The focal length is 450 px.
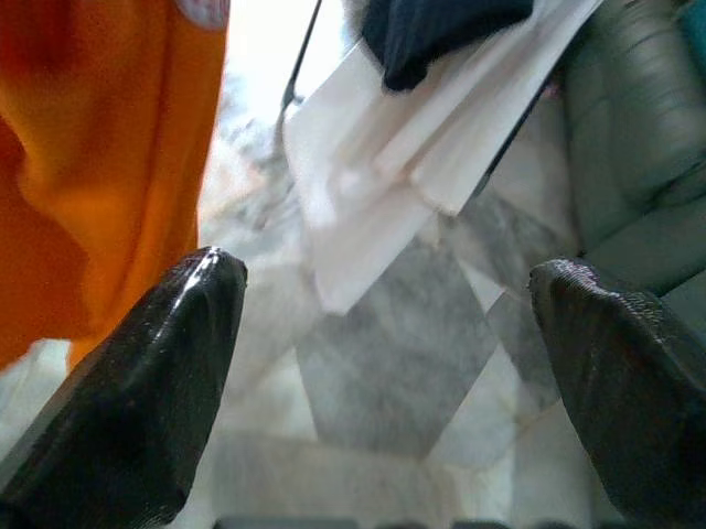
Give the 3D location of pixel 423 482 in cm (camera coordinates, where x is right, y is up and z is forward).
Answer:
(12.3, -39.1, 78.2)

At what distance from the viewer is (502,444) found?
0.862 metres

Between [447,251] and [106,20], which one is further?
[447,251]

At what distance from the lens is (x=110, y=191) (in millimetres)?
125

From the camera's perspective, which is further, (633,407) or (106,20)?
(106,20)

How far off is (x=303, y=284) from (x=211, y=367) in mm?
814

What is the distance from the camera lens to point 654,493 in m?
0.066

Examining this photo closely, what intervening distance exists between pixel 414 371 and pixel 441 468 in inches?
7.02

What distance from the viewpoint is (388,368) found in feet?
2.824

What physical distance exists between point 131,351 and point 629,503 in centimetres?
8.0

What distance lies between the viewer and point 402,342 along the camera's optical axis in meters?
0.898

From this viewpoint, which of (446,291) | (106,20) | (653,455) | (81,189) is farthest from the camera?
(446,291)

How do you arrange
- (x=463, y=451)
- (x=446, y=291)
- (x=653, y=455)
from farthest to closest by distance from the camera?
(x=446, y=291)
(x=463, y=451)
(x=653, y=455)

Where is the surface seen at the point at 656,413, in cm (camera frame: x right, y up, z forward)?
(4.4, -2.2, 6.4)

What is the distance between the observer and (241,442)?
0.710 meters

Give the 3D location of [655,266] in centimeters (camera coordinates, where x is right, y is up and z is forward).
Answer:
(62.5, -1.2, 91.5)

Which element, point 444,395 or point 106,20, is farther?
point 444,395

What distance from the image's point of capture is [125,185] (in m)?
0.127

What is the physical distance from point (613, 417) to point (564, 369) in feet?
0.054

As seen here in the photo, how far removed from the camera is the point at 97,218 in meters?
0.127

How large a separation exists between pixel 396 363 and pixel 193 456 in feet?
2.700

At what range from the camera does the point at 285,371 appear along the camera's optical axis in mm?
793

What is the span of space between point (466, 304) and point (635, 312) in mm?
959
